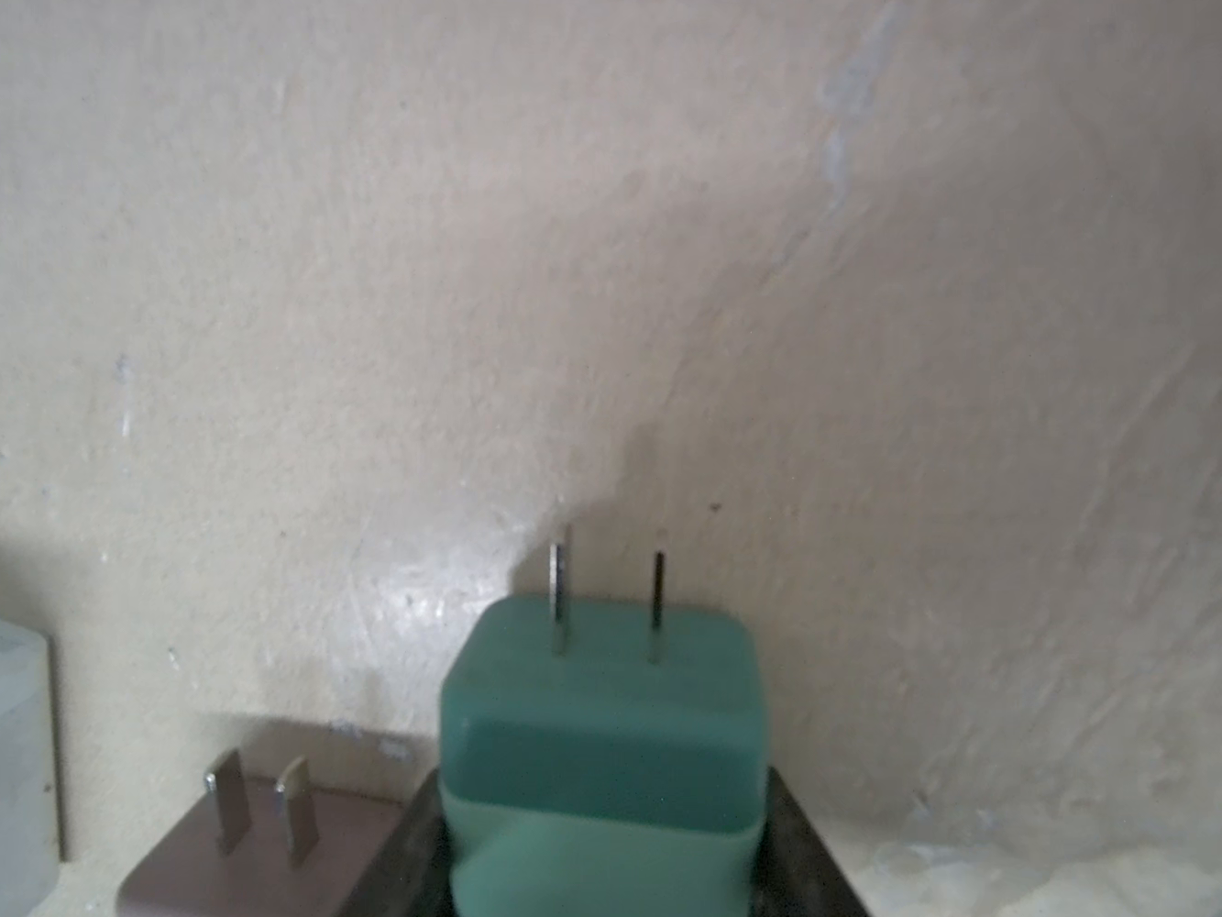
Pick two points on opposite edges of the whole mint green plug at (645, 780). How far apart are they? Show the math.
True span ≈ 3.8 cm
Edge pixels: (440, 761), (764, 792)
Span in the image = √((764 - 440)² + (792 - 761)²) = 325 px
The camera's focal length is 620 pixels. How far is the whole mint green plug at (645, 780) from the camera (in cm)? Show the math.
Depth = focal length × true span / span in the image = 620 × 3.8 / 325 = 7.2 cm
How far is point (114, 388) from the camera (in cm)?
10.6
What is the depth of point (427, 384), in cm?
9.7
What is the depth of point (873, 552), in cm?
9.2
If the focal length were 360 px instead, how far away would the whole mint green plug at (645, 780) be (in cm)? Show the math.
Depth = focal length × true span / span in the image = 360 × 3.8 / 325 = 4.2 cm
